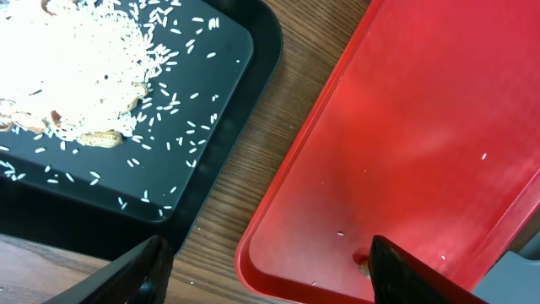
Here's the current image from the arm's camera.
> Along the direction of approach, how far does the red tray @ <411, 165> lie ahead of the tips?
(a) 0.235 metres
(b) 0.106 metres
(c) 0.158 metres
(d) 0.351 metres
(c) 0.158 metres
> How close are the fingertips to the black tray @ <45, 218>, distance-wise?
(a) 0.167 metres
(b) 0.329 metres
(a) 0.167 metres
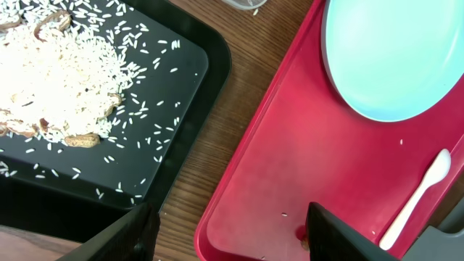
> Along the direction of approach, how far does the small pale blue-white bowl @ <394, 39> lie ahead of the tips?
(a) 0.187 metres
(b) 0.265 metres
(a) 0.187 metres
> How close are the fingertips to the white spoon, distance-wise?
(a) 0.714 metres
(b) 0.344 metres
(b) 0.344 metres
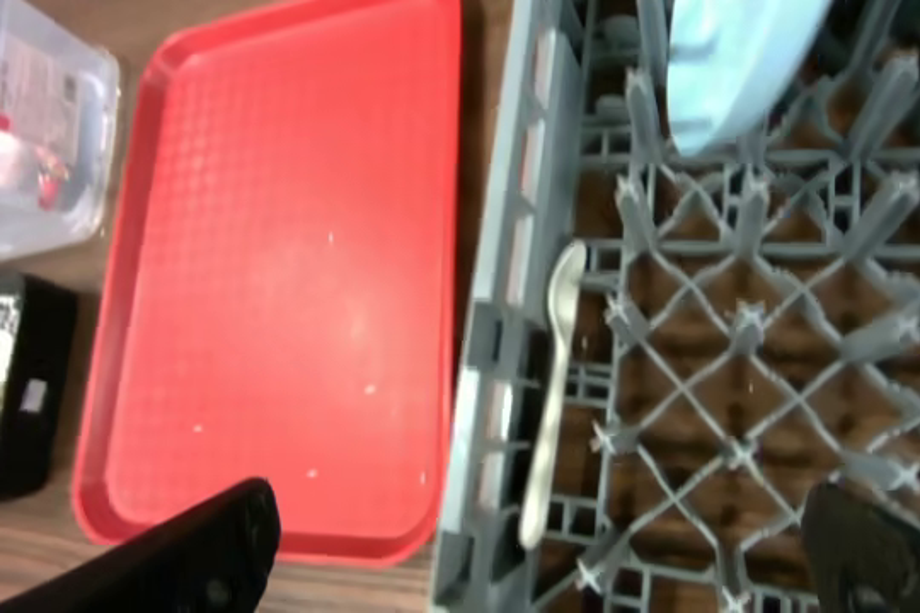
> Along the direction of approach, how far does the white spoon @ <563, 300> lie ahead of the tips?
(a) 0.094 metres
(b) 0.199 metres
(b) 0.199 metres
